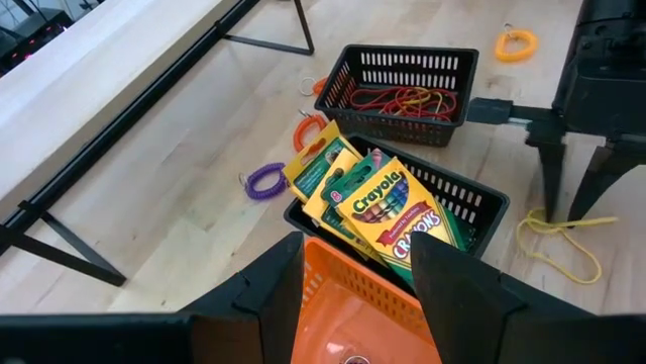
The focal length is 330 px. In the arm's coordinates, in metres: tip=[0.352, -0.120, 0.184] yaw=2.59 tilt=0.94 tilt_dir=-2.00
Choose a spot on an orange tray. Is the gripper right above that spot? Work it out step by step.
Orange tray: at (353, 319)
Going straight down, the gripper lands at: (378, 333)
Offset right in the picture ≈ -0.020 m
Offset up in the picture ≈ 0.013 m
Picture right, in the arm's axes = (cos(yaw), sin(yaw)) = (cos(2.59), sin(2.59)) = (-0.852, 0.524)
Picture up, in the arm's axes = (-sin(yaw), cos(yaw)) = (-0.524, -0.852)
Move = offset right · picture right + offset up · picture up = -0.020 · (-0.852, 0.524) + 0.013 · (-0.524, -0.852) = (0.010, -0.022) m
New position = tip + move = (0.352, -0.120) + (0.010, -0.022) = (0.362, -0.142) m
Distance to move = √(0.010² + (-0.022)²) = 0.024 m
Lined up (within 0.02 m)? 0.024 ≥ 0.02, so no
